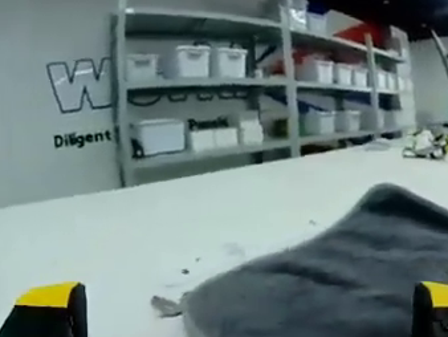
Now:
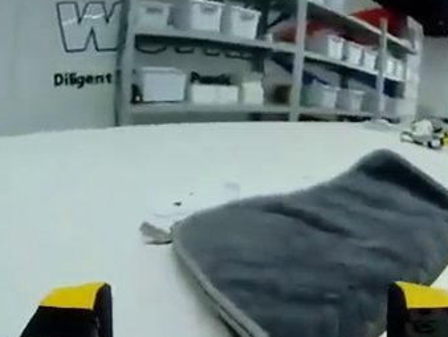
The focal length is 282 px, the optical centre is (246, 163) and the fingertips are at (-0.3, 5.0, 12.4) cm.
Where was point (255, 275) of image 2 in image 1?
out of view
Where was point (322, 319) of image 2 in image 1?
out of view
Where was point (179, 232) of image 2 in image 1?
[188, 304]
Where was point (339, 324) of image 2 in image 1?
out of view
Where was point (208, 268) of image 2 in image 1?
out of view
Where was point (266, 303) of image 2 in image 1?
out of view
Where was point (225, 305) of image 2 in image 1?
out of view
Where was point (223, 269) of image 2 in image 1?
out of view
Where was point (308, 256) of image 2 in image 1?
[310, 317]
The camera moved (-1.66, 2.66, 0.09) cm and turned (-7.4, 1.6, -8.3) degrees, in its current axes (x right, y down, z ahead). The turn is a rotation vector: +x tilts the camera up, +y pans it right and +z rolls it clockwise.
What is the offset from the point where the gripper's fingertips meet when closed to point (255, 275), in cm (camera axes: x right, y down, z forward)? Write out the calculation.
Same point in image 1: out of view, so can't triangulate
Depth: about 17.1 cm
Right of the camera: about 0.6 cm
Down from the camera: about 7.2 cm
From the fingertips = (right, down, depth) - fingertips = (0.6, 7.2, 17.1) - (-0.3, 5.0, 12.4) = (0.9, 2.2, 4.7) cm
Between the fingers? no
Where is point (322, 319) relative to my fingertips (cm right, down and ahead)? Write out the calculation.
Same point in image 1: out of view, so can't triangulate
Depth: about 13.2 cm
Right of the camera: about 4.2 cm
Down from the camera: about 8.4 cm
From the fingertips = (right, down, depth) - fingertips = (4.2, 8.4, 13.2) - (-0.3, 5.0, 12.4) = (4.5, 3.4, 0.8) cm
Between the fingers? no
